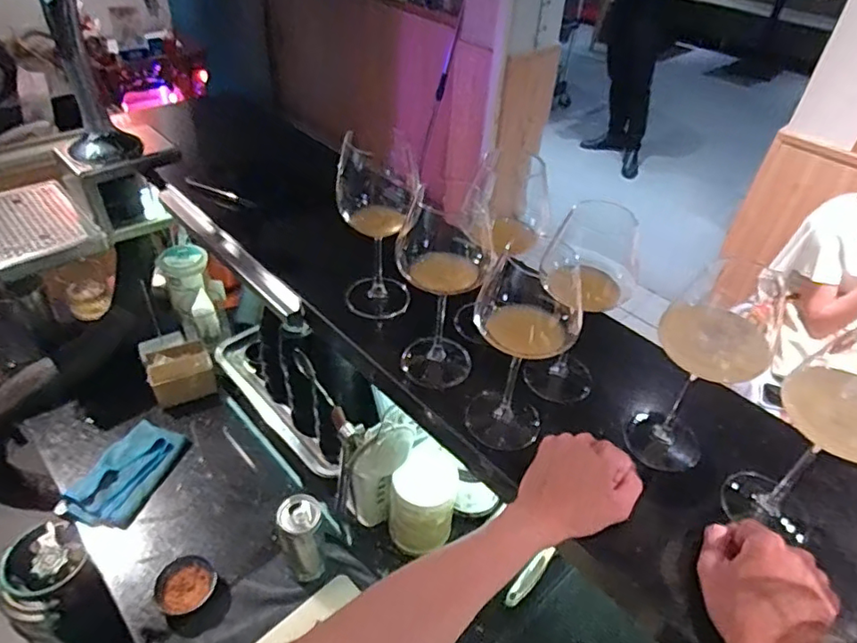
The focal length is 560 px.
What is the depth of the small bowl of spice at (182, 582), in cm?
76.9
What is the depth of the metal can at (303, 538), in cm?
75.7
